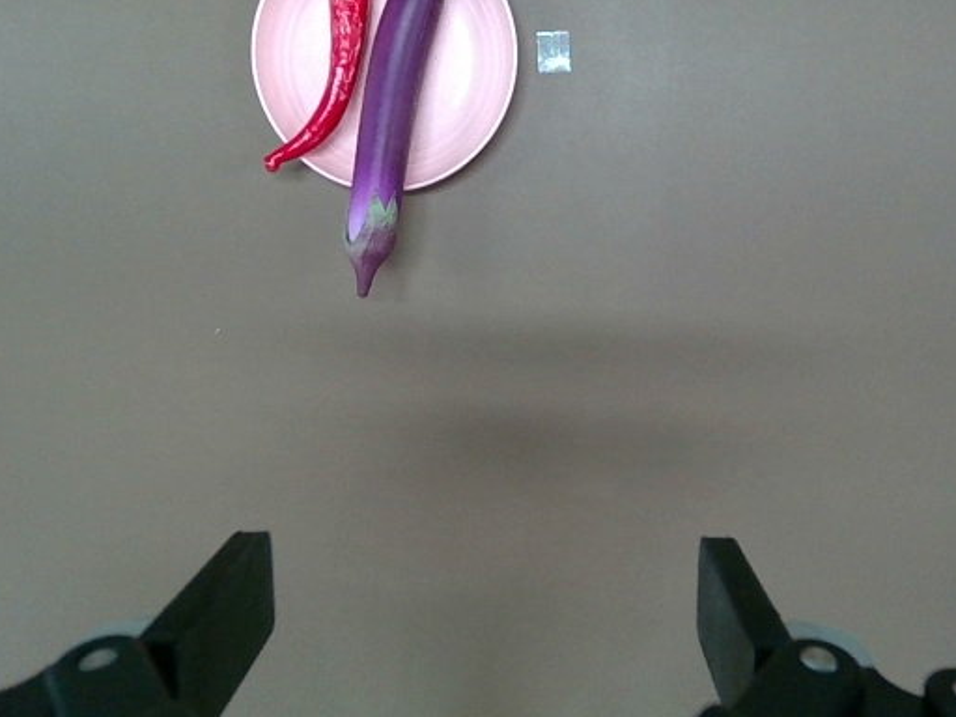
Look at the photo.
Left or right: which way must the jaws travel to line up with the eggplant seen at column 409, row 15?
left
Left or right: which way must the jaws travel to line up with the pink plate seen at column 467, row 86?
left
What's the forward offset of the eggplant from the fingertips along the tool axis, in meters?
0.362
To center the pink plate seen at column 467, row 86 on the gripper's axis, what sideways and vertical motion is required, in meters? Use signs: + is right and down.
(-0.040, -0.171)
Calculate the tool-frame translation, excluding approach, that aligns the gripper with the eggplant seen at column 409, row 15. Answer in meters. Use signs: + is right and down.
(-0.078, -0.214)
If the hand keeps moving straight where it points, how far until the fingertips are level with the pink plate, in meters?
0.394
